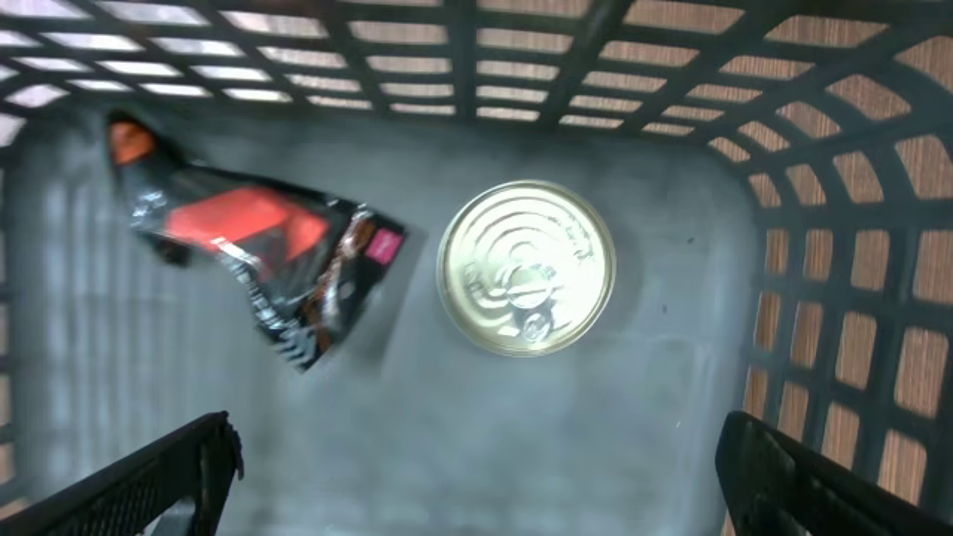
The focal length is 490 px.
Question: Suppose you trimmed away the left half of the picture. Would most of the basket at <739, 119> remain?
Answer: yes

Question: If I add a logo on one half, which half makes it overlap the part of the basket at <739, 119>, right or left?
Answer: right

